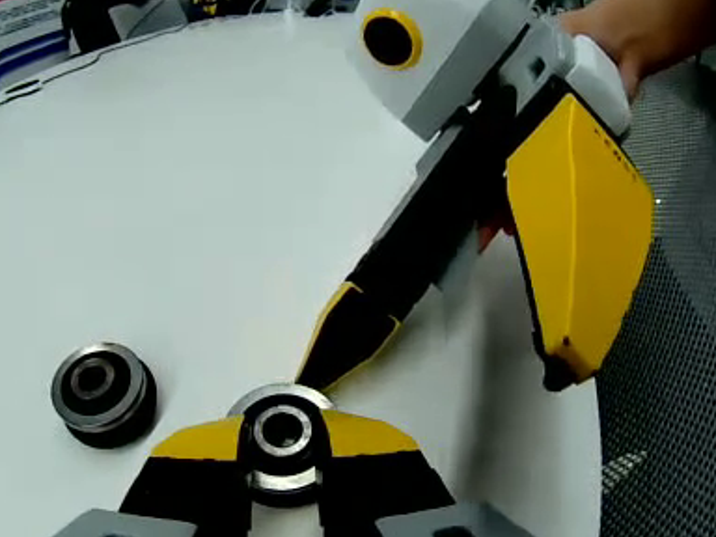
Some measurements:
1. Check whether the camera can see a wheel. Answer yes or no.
Yes
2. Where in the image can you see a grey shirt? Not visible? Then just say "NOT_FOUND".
NOT_FOUND
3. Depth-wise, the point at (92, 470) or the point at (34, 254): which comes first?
point at (92, 470)
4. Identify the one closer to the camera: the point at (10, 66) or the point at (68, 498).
point at (68, 498)
